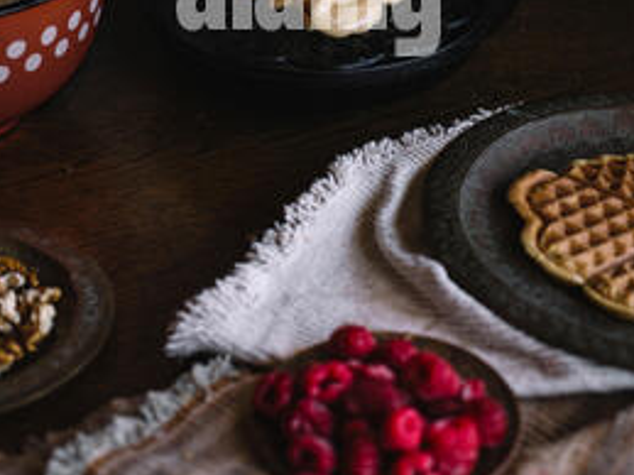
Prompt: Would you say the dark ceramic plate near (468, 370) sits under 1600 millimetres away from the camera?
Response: yep

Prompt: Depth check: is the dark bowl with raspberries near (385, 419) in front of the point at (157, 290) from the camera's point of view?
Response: yep

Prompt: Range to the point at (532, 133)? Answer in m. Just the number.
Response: 1.010

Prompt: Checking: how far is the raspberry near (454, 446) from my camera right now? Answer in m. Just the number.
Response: 0.736

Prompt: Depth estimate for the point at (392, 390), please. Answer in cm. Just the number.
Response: 75.6

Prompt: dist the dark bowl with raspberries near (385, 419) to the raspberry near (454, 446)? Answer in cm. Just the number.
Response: 3.3

